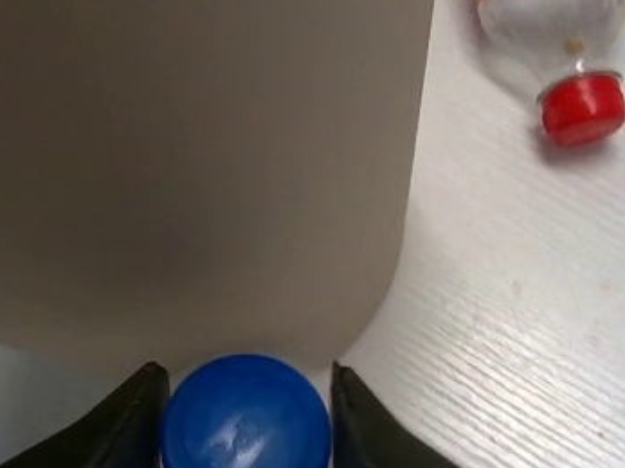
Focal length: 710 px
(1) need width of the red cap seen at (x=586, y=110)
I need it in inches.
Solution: 1.2 inches
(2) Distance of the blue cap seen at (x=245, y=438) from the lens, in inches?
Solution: 5.0 inches
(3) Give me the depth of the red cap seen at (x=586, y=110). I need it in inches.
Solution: 10.5 inches
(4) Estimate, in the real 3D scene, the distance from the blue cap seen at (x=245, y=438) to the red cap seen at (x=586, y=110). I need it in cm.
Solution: 21.1 centimeters
